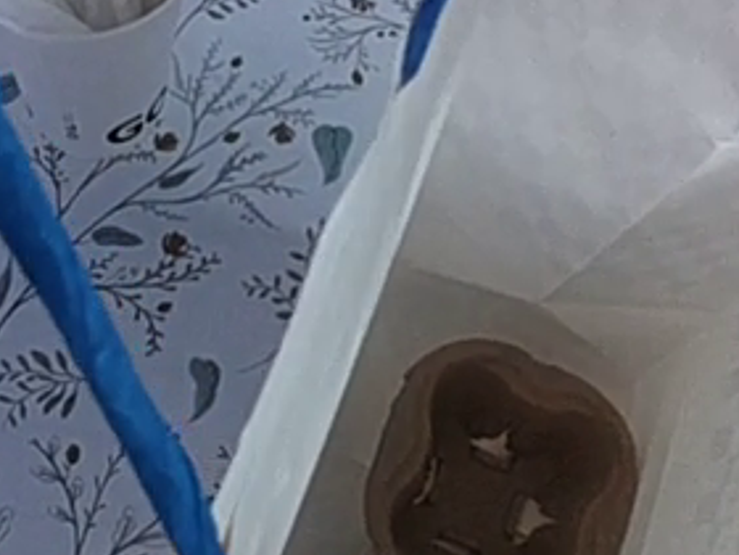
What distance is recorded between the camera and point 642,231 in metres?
0.270

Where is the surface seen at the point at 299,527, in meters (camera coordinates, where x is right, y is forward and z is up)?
(-0.028, 0.355, -0.101)

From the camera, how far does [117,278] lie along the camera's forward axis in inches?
15.06

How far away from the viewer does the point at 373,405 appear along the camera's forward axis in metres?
0.378

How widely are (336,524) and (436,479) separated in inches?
1.83

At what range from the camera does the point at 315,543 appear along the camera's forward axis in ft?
1.154

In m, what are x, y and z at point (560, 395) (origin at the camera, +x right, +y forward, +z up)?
(0.076, 0.352, -0.047)

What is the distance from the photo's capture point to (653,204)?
25.3 cm

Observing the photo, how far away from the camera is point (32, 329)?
1.202 ft

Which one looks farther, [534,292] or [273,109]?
[273,109]

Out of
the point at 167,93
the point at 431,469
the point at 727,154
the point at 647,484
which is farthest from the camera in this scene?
the point at 167,93

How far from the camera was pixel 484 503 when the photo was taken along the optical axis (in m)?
0.371

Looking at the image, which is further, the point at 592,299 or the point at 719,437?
the point at 592,299

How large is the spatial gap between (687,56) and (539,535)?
0.224m

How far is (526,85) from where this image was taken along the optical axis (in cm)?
24.8

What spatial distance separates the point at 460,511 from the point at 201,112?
22.0 cm

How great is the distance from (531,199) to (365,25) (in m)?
0.211

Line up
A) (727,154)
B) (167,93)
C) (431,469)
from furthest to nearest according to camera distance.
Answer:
(167,93) > (431,469) > (727,154)

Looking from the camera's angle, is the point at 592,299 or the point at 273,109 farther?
the point at 273,109

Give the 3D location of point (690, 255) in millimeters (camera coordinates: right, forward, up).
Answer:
(106, 284, 7)

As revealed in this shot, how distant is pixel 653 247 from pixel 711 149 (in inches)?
2.66

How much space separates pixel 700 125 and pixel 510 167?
0.264 ft

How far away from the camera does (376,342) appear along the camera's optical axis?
0.387 meters
